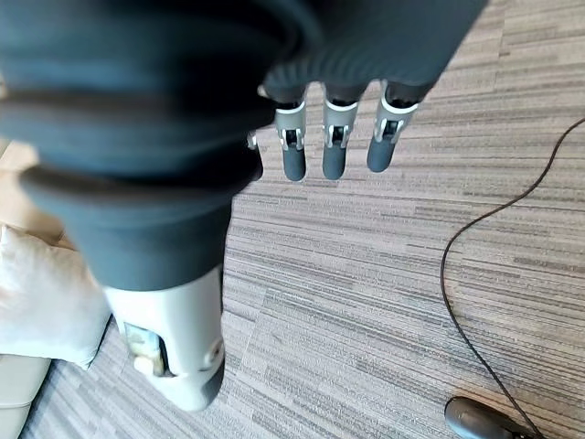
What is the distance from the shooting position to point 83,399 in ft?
3.288

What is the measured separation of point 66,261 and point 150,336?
1.192m

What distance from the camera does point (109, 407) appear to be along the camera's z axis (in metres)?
0.931

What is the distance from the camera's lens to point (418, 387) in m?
0.554

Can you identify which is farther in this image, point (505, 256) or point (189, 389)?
point (505, 256)

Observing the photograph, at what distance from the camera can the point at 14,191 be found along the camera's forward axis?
3.346ft

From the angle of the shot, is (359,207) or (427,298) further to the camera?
(359,207)

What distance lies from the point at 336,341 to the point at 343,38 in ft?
2.206

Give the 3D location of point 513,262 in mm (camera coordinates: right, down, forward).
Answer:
(445, 58, 551)

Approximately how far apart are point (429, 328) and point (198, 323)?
2.056 feet

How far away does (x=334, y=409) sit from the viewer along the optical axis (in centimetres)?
61.0

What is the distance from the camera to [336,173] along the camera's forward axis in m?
0.199

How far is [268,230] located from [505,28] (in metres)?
0.797

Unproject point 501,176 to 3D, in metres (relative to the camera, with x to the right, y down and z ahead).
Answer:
(0.467, -0.115, 0.611)

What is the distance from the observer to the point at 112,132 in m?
0.041

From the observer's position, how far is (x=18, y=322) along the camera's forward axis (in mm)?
900

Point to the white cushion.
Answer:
(41, 293)

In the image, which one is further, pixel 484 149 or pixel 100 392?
pixel 100 392
